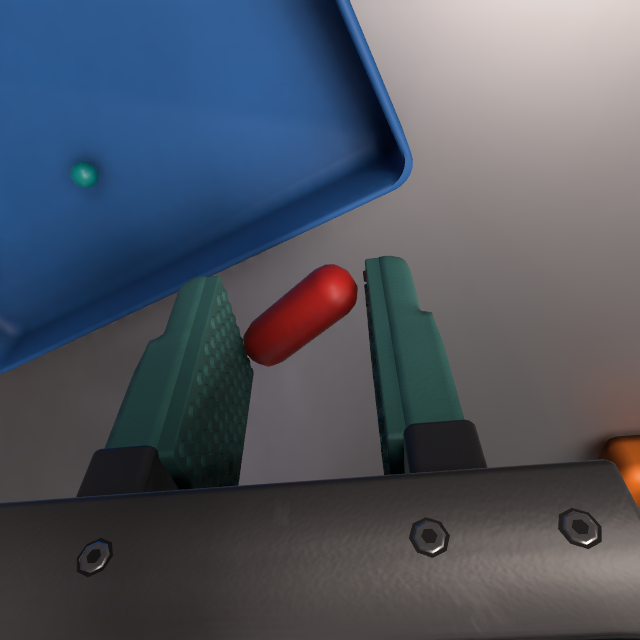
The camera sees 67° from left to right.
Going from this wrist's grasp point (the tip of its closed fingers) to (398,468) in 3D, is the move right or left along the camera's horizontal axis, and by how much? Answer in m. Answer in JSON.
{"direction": "right", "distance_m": 0.018}

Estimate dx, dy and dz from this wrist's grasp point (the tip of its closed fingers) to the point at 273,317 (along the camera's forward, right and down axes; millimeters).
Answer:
(-13, -7, -1)

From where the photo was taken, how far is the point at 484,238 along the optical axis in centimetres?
21.5

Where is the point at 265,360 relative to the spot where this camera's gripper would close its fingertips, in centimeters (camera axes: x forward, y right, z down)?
(-0.9, -0.9, 1.0)

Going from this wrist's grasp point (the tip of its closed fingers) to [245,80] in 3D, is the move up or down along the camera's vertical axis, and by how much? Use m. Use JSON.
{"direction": "up", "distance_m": 0.085}

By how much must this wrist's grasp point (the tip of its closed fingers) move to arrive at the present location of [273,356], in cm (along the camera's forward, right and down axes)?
(-1.0, -0.7, 0.9)

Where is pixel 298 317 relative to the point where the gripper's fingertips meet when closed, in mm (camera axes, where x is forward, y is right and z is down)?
(-17, -1, -1)

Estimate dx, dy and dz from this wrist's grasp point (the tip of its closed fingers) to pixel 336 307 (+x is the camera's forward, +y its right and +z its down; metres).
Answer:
(-0.020, 0.008, -0.003)

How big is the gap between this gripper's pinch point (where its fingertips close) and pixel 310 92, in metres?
0.091

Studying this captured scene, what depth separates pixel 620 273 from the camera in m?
0.228

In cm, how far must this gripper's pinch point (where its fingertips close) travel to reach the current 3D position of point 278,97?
9.1

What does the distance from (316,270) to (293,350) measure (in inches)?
0.85

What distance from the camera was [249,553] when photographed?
0.060 meters

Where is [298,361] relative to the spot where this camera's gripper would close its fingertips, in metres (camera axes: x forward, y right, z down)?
(0.137, -0.007, 0.023)

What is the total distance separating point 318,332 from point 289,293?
0.012m

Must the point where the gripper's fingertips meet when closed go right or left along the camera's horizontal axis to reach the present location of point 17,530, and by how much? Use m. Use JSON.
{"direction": "left", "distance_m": 0.038}

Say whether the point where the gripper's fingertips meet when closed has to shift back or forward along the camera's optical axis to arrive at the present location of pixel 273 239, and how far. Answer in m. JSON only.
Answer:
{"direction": "forward", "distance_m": 0.050}

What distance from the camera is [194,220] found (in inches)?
8.09

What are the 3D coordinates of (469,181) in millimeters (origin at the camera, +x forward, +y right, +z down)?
(197, 62, -57)

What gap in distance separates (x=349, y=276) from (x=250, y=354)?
0.033 m
